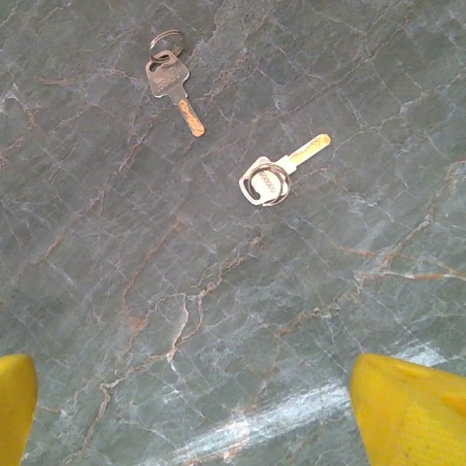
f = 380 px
> Would a right-to-left scan of this photo reach the gold blade @ column 311, row 148 before the copper blade @ column 190, row 117?
Yes
> Which side edge of the image is the gold blade @ column 311, row 148 not close to, left or right?
Left
